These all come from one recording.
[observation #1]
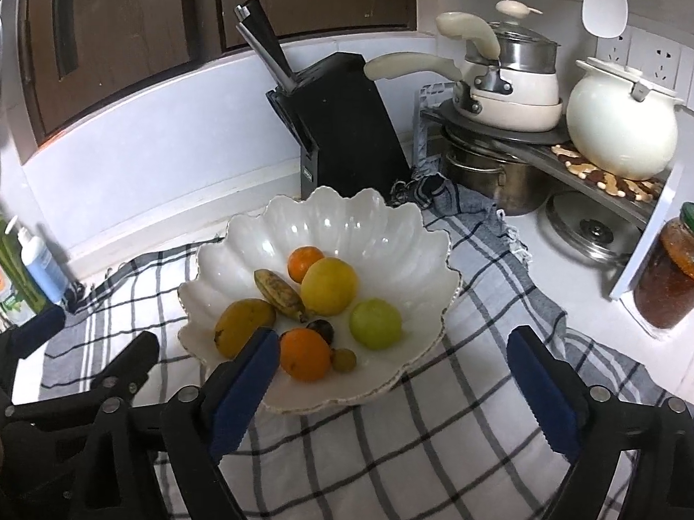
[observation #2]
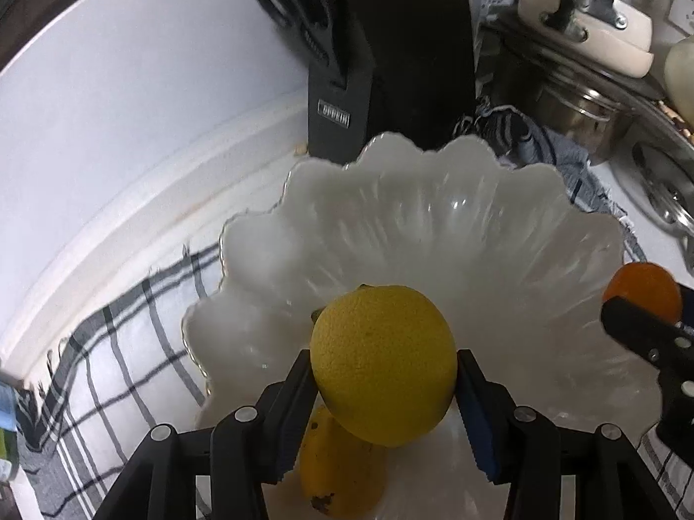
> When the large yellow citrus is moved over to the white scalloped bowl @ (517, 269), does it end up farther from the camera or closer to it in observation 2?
farther
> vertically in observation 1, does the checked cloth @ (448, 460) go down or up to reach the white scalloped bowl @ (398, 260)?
up
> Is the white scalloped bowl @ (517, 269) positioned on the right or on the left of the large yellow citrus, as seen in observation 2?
right
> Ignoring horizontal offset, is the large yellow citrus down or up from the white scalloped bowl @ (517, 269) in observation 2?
down
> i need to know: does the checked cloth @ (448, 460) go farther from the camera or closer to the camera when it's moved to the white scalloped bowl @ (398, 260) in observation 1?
farther
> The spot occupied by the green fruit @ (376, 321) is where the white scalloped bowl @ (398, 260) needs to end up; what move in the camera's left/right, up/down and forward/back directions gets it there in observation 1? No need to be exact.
left 21 millimeters / down 49 millimeters / back 91 millimeters
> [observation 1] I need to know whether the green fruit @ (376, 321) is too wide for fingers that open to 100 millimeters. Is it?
nope
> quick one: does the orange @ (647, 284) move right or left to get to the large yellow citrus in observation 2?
left
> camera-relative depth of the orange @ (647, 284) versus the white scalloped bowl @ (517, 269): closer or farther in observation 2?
closer
